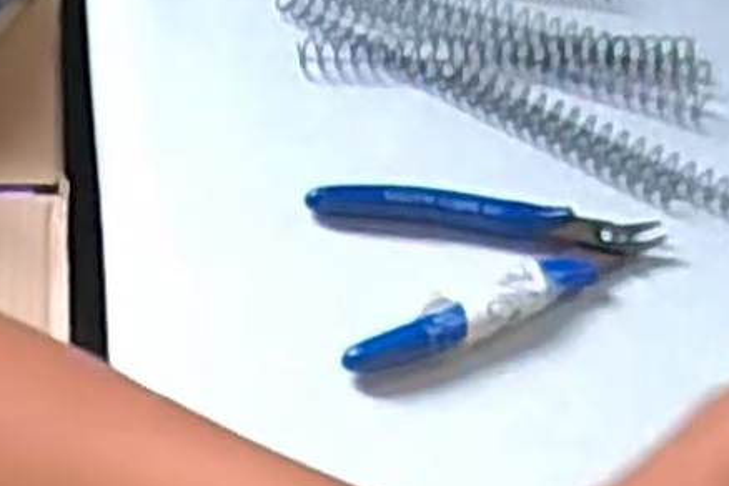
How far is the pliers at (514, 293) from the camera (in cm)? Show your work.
Edge pixels: (305, 198), (664, 241)
Physical span parallel to the image plane ≈ 12.2 cm
Apparent span = √((664 - 305)² + (241 - 198)²) = 362 px
Focal length ≈ 1330 px
Depth = focal length · physical span / apparent span = 1330 · 12.2 / 362 = 44.8 cm
